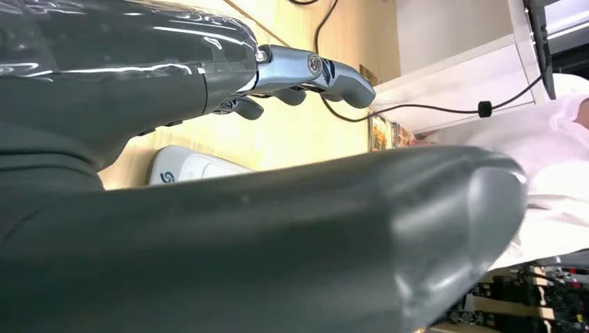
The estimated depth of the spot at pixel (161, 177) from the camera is 23.2 cm.
